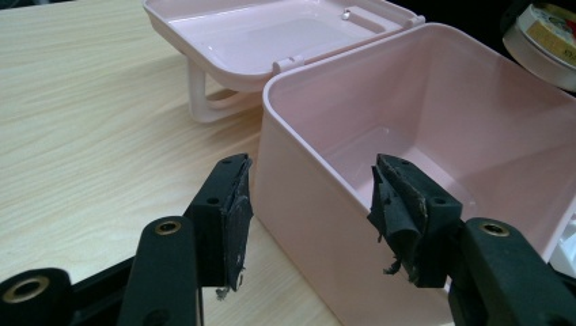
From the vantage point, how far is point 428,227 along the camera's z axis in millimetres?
74

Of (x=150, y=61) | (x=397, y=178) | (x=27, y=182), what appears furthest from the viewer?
(x=150, y=61)

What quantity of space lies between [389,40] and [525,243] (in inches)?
8.13

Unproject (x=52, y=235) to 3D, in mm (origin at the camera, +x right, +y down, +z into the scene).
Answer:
(-174, 55, 217)

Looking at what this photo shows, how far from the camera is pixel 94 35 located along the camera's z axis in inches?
14.27

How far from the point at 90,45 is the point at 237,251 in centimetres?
38.5

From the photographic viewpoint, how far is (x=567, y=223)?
150mm

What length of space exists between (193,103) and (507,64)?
0.27 metres

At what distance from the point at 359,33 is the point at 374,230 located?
239 mm

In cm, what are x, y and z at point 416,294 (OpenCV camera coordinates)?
(5.2, 5.3, 11.8)

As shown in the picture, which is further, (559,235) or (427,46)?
(427,46)

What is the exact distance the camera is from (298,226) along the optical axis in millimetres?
198

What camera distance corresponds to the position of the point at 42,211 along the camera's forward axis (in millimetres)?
226

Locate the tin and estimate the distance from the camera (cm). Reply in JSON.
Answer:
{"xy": [548, 34], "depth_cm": 18.3}

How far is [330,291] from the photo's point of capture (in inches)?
8.03

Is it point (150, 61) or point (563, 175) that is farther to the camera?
point (150, 61)

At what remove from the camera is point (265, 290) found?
22.1 centimetres

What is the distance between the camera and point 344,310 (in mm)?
201
